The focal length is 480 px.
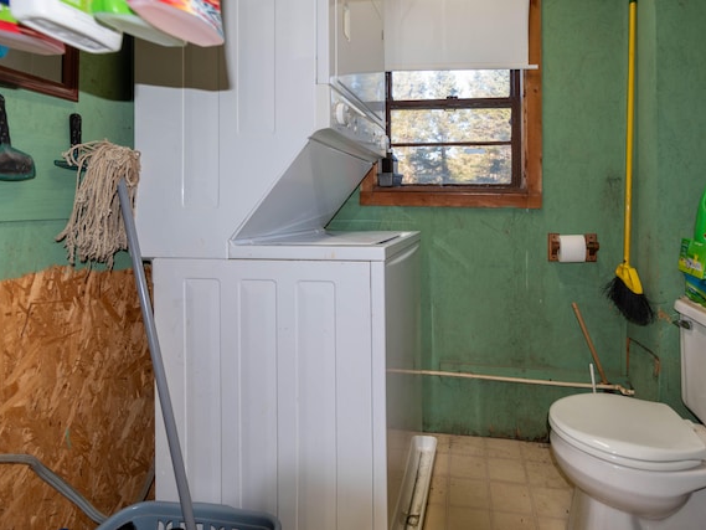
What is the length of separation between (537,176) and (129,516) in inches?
80.8

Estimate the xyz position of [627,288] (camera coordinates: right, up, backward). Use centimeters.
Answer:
(115, -10, -203)

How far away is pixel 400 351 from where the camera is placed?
162 centimetres

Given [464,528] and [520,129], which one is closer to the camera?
[464,528]

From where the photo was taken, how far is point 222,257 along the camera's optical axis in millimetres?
1427

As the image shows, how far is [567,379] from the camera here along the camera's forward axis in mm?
2256

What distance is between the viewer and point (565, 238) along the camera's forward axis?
86.1 inches

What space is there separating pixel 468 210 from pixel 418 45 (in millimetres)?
806

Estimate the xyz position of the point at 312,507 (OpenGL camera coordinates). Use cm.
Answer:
(-12, -70, -140)

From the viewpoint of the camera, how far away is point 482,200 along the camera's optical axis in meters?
2.26

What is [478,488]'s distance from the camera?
6.61 ft

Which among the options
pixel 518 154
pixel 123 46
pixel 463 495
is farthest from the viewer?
pixel 518 154

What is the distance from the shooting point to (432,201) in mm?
2294

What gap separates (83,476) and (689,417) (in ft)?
6.83

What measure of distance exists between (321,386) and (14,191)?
0.92m

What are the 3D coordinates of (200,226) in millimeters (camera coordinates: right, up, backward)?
(-455, 114, -1434)

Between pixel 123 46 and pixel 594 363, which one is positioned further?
pixel 594 363

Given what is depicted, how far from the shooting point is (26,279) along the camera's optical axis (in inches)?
47.4

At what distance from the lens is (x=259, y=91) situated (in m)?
1.36

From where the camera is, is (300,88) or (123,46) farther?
(123,46)

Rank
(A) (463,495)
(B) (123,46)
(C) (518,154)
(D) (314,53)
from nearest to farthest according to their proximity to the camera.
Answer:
(D) (314,53)
(B) (123,46)
(A) (463,495)
(C) (518,154)

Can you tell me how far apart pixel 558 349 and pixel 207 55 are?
1933 mm

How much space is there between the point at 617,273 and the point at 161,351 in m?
1.89
